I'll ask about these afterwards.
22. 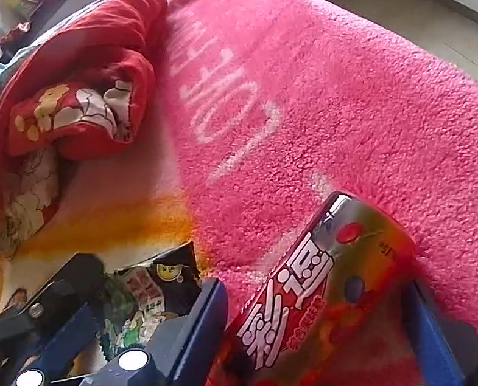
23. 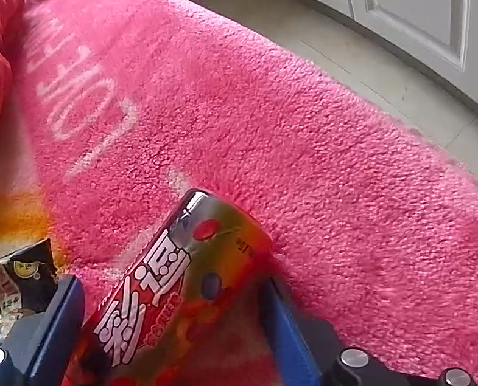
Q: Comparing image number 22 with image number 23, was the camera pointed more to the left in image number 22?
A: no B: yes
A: B: yes
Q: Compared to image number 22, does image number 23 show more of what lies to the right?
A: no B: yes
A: B: yes
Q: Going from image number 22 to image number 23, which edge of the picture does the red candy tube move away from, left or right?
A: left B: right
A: B: right
